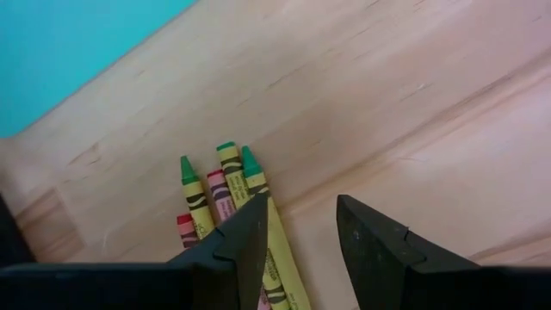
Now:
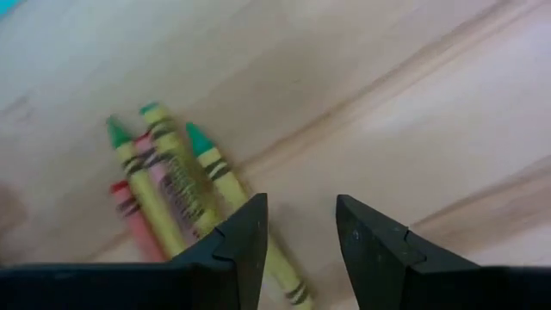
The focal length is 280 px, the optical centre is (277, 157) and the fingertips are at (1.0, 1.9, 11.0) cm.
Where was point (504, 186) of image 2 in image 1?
[528, 240]
